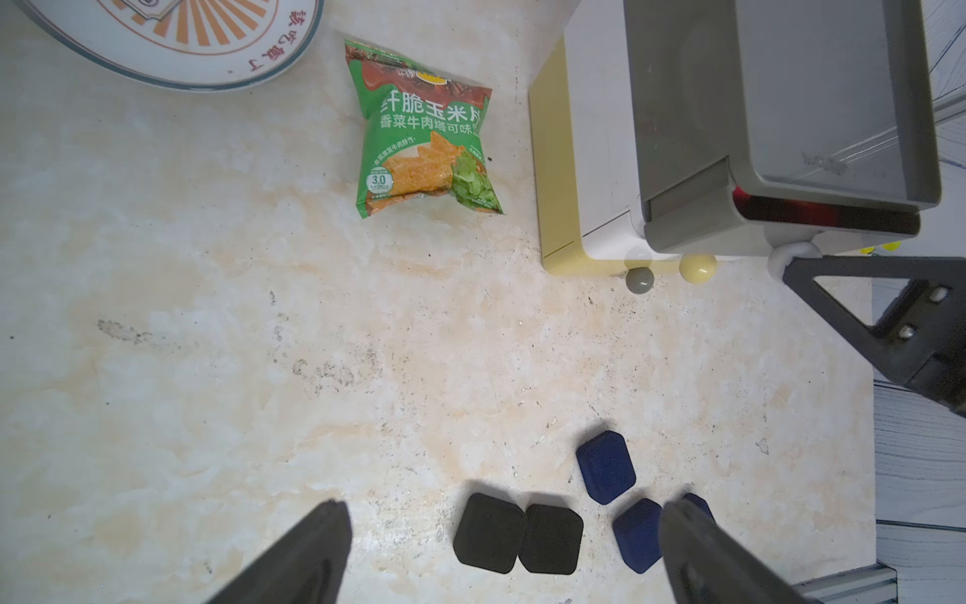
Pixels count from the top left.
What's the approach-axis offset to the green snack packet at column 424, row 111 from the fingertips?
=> 0.25 metres
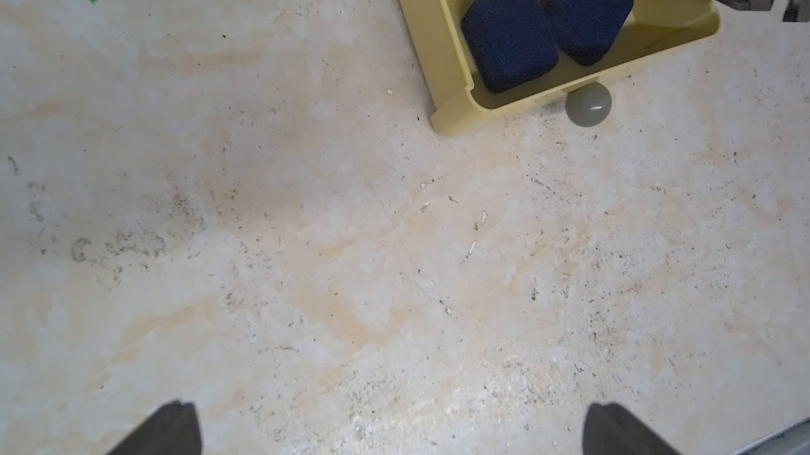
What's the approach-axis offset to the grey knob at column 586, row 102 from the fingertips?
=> 0.20 metres
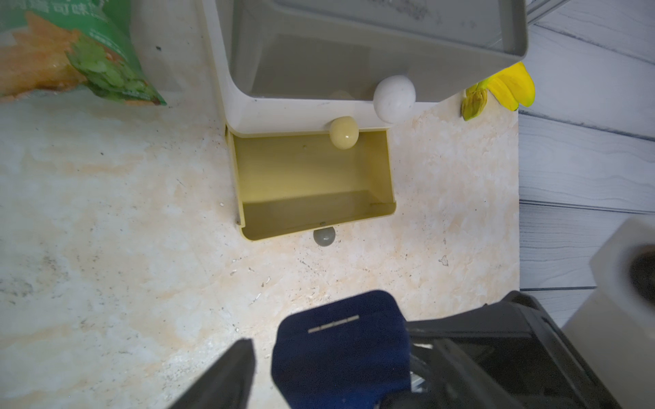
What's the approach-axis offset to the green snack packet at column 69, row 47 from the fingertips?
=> 0.14 metres
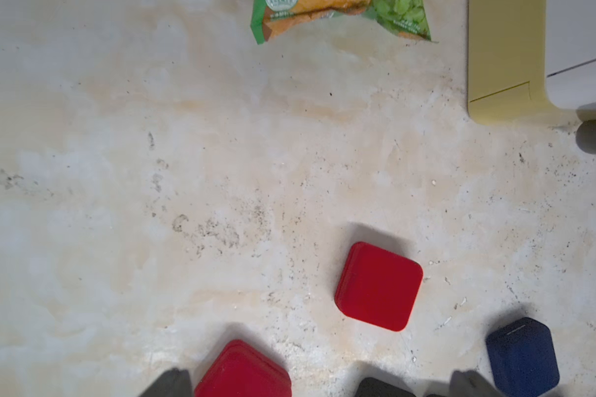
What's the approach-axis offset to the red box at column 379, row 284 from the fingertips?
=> 0.13 metres
